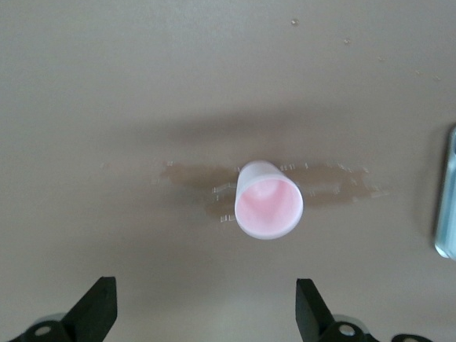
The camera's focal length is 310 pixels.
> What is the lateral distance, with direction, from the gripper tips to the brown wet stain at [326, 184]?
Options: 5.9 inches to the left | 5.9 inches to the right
5.9 inches to the right
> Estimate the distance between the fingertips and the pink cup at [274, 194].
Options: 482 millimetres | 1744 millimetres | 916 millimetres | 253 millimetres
253 millimetres
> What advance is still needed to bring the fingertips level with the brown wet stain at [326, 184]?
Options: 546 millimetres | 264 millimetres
264 millimetres
